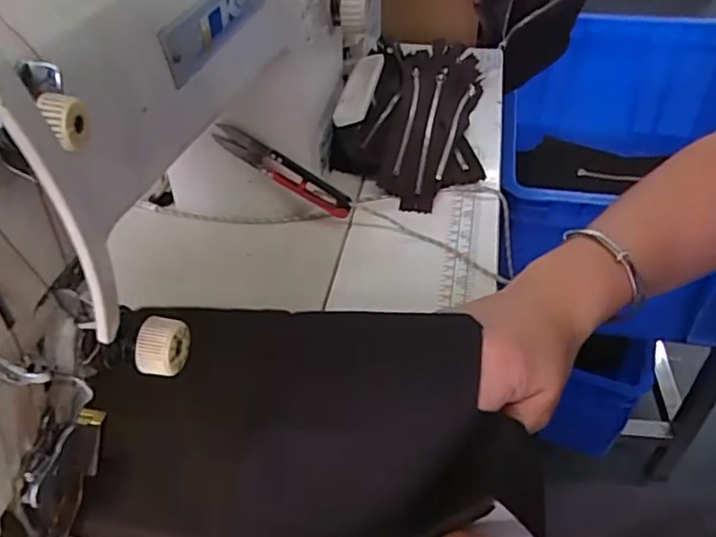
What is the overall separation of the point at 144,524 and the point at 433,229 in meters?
0.279

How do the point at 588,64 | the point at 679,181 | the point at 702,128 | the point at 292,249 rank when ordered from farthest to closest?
the point at 702,128 > the point at 588,64 > the point at 292,249 > the point at 679,181

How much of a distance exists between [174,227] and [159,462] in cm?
21.3

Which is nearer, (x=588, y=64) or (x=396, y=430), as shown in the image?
(x=396, y=430)

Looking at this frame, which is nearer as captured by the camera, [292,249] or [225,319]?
[225,319]

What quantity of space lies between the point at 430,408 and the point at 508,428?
1.52 inches

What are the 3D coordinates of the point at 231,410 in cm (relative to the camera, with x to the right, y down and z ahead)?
(-6.9, 7.8, 33.7)

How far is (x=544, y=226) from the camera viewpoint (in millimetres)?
633

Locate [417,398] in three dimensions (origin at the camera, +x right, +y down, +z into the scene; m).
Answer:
(0.030, 0.065, 0.307)

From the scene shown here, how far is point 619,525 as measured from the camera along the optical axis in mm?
454

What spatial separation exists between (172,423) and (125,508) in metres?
0.044

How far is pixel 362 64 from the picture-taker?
20.68 inches

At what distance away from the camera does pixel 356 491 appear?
0.280m

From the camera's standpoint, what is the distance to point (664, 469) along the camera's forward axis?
1.087m

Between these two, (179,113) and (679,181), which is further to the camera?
(679,181)

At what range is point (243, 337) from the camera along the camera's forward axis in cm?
35.0

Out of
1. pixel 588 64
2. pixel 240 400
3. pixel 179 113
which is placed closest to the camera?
pixel 179 113

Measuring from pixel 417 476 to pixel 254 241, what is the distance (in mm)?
240

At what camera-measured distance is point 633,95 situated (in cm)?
99.3

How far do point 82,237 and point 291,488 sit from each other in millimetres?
168

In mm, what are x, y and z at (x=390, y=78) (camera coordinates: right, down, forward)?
(30, -173, 562)

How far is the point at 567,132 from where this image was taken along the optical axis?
3.333ft

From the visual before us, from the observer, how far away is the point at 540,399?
12.34 inches
